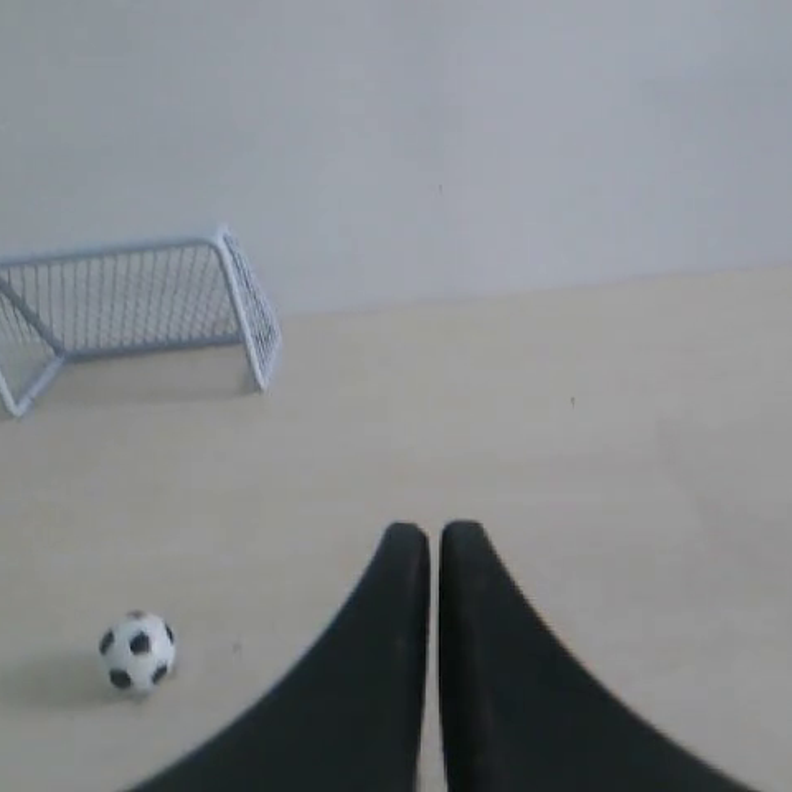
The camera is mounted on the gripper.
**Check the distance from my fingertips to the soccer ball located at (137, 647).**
Approx. 316 mm.

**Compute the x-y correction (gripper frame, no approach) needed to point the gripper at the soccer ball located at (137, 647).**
Left: 139 mm; down: 187 mm.

